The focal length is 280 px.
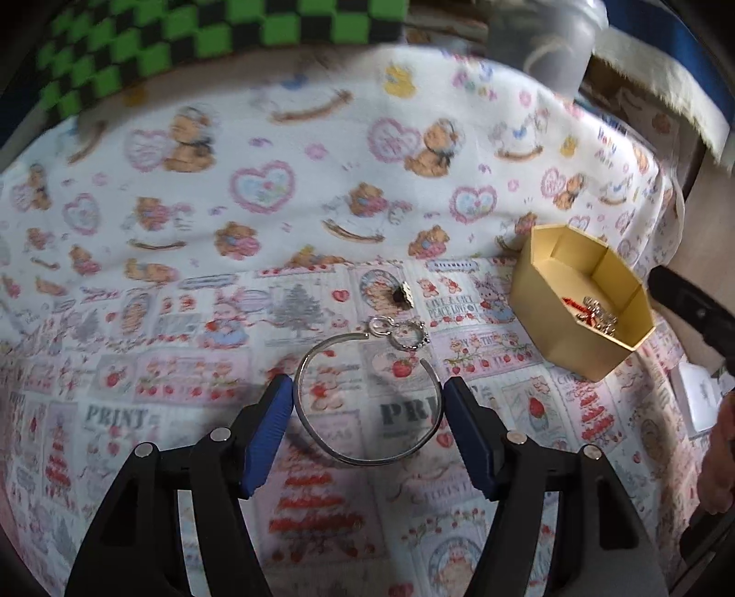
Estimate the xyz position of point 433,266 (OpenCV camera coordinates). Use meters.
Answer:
(0.049, -0.029, 0.196)

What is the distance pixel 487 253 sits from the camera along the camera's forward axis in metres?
0.212

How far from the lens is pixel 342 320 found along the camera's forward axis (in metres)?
0.162

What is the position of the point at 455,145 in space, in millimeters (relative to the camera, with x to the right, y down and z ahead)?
(51, -91, 136)

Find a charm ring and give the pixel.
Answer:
(406,334)

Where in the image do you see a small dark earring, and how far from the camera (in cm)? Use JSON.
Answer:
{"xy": [403, 294], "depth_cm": 18.0}

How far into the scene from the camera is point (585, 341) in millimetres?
129

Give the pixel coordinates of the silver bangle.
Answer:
(368, 400)

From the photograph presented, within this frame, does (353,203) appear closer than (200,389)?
No

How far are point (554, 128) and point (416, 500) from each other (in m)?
0.227

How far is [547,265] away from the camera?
211 mm

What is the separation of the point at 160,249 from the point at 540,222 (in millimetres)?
284

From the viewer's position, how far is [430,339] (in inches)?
6.30

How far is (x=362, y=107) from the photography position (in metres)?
0.112

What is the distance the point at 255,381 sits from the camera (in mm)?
131

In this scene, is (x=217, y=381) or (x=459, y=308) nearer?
(x=217, y=381)

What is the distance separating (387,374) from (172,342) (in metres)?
0.124

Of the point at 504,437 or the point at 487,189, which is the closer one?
the point at 504,437

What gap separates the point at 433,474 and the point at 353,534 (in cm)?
4.6

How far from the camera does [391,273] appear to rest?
0.189 m
